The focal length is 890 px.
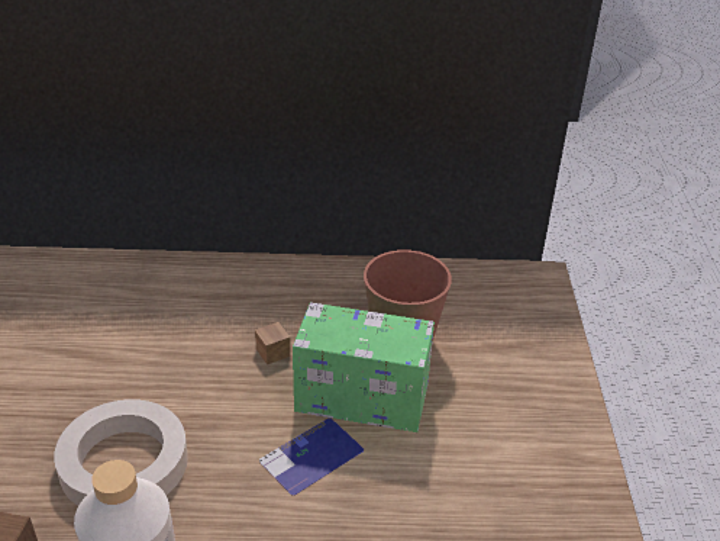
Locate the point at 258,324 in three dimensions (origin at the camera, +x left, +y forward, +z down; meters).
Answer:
(0.111, 0.982, 0.059)

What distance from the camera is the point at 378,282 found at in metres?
0.95

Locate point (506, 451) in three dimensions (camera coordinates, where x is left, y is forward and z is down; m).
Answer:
(-0.141, 0.845, 0.174)

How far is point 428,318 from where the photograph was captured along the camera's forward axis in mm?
897

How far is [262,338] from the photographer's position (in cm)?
92.2

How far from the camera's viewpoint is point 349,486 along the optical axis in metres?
0.81

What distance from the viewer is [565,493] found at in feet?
2.65

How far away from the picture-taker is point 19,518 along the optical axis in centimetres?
71.9

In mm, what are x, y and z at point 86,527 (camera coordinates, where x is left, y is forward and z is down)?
(197, 640, 185)

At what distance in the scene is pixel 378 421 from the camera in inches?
33.94

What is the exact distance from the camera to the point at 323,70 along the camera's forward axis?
3.607ft

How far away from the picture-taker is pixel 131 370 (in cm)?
91.9
